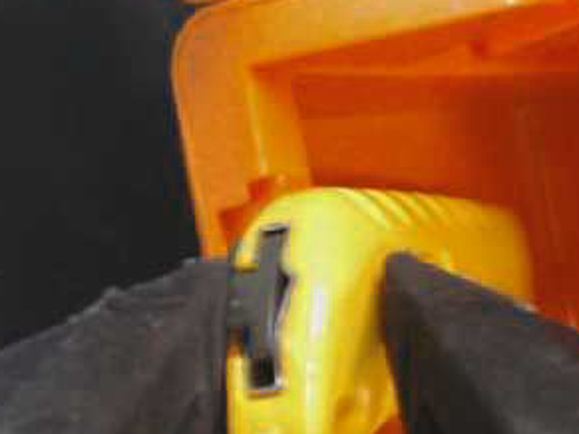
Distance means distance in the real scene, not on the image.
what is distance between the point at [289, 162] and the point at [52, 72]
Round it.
20 centimetres.
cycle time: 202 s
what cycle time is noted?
The noted cycle time is 202 s.
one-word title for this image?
Grasping
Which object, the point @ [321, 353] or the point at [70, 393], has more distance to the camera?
The point @ [321, 353].
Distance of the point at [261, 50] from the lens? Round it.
18 centimetres.
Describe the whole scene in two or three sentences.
A wrist or gripper camera looks into an orange plastic bin holding a rounded yellow object with ridges and a dark strip on its end. Two dark, blurry gripper fingers come in from the lower corners on either side of the object. The area outside the bin on the left is nearly black.
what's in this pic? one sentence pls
A blurry close-up of a yellow plastic object with a dark strip on its end, sitting in an orange bin between two dark gripper fingers.
